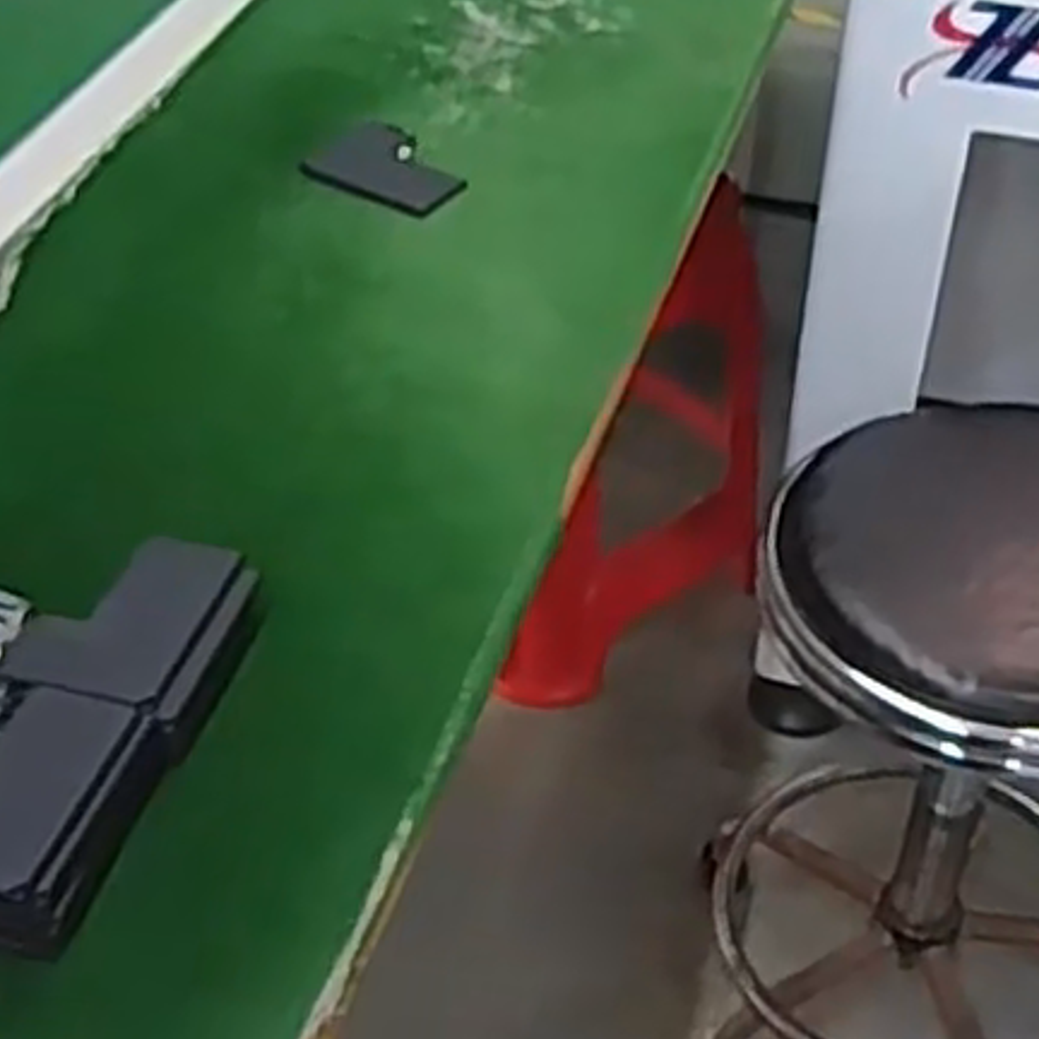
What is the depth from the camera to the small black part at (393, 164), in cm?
79.3
